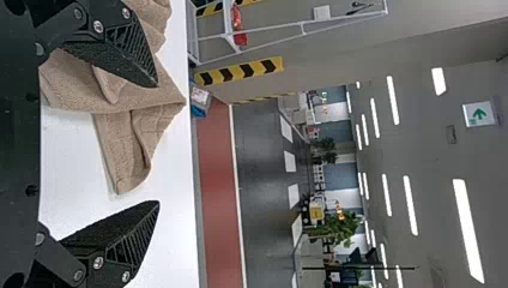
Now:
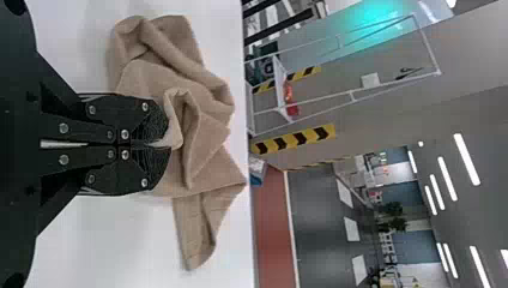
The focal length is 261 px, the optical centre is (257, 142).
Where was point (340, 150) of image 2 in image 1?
[286, 85]
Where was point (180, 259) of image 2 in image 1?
[108, 182]
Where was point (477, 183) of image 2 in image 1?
[398, 122]
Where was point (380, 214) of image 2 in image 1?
[316, 148]
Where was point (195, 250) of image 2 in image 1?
[126, 173]
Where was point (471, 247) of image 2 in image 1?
[383, 175]
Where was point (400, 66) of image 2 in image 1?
[352, 1]
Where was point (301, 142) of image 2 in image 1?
[247, 74]
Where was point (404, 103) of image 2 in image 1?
[350, 41]
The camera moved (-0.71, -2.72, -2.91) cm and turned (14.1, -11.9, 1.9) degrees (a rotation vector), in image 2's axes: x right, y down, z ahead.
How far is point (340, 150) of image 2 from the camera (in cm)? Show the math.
Same point in image 1: (286, 85)
Lens distortion: small
With the camera's turn undone = (286, 85) rotated by (-14.1, 11.9, -1.9) degrees = (341, 147)
Shift in y = 147 − 150 = -3 px, too small to triangulate
Estimated depth ≈ 258.0 cm
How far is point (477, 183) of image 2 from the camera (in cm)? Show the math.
Same point in image 1: (398, 122)
Lens distortion: small
With the camera's turn undone = (398, 122) rotated by (-14.1, 11.9, -1.9) degrees = (481, 182)
Shift in x = 481 − 477 = 4 px, too small to triangulate
Estimated depth ≈ 499.8 cm
